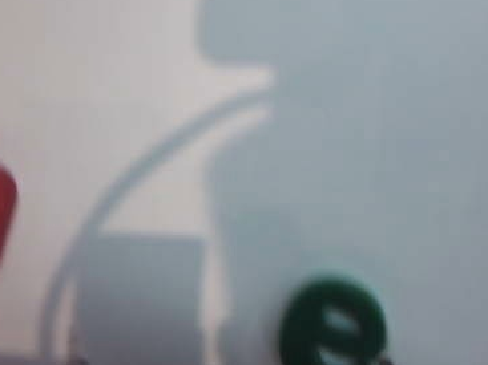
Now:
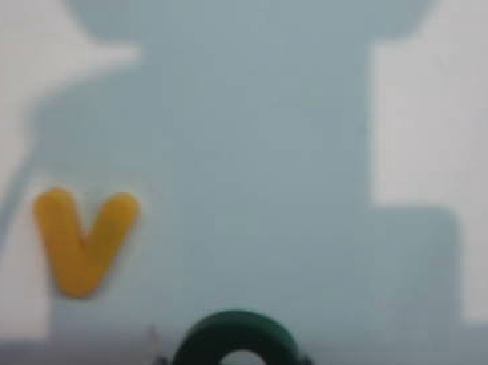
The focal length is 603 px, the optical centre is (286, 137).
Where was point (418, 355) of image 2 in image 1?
out of view
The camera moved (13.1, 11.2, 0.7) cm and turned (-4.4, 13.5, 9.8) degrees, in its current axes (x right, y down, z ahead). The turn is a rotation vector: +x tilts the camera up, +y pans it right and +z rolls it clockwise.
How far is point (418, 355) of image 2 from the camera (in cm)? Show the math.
Same point in image 1: out of view, so can't triangulate
Depth ≈ 14.6 cm
